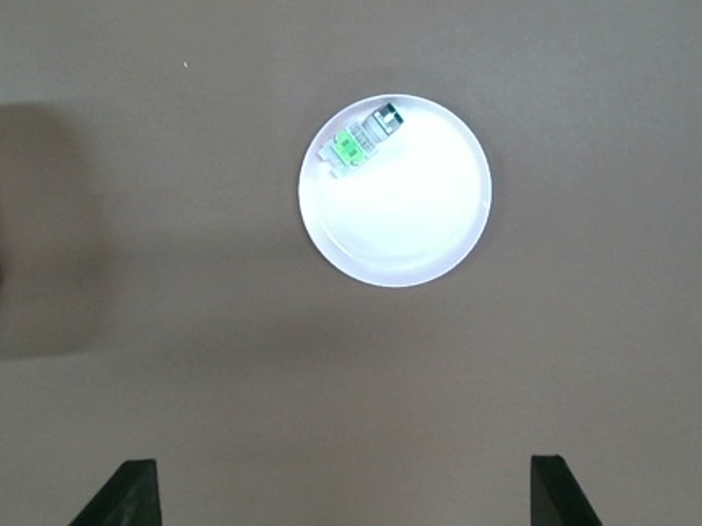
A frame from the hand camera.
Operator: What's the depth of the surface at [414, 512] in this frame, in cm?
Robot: 67.6 cm
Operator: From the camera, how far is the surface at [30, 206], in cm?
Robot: 65.1 cm
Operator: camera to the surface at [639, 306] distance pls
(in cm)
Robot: 61.7 cm
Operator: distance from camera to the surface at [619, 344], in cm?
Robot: 62.5 cm
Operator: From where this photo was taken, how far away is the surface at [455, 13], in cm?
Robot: 58.3 cm
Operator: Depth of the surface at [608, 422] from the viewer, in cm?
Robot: 64.0 cm
